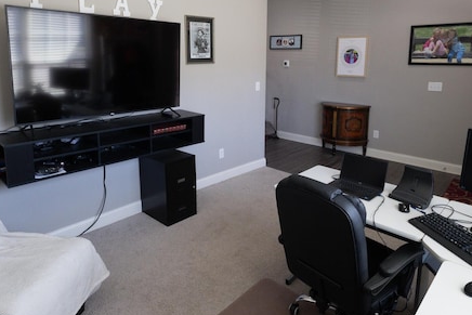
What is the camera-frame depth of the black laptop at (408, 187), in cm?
195.7
